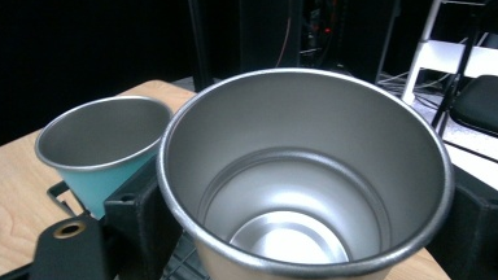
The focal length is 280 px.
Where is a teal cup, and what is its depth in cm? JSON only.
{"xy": [96, 143], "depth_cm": 22.2}
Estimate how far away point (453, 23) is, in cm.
157.5
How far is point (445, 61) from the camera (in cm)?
146.2
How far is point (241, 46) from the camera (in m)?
1.454
